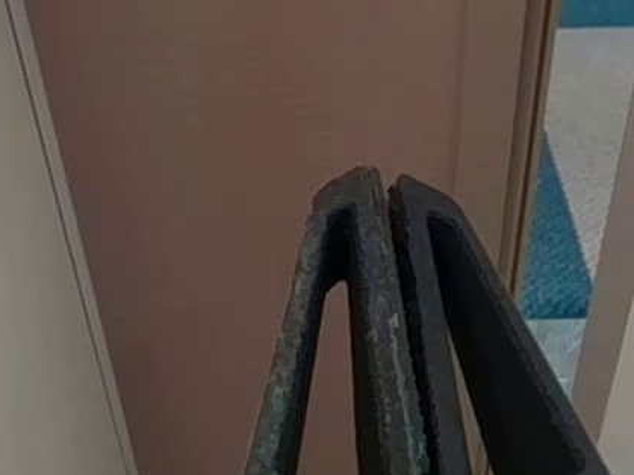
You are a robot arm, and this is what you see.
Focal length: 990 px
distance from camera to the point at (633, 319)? around 24.4 inches
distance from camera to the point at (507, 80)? around 25.3 inches
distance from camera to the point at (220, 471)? around 35.4 inches
